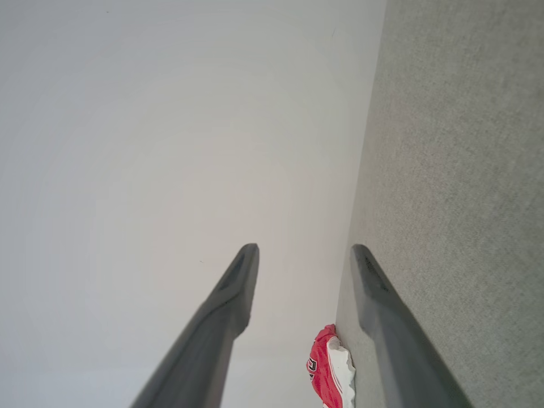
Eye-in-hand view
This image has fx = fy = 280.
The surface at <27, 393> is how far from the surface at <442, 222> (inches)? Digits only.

49.6

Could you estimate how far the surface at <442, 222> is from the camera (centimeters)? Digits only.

16.1

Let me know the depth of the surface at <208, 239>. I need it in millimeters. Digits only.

683

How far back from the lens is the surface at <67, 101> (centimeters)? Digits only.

49.3

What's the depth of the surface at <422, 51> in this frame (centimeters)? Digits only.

18.2

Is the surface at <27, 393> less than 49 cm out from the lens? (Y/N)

N.

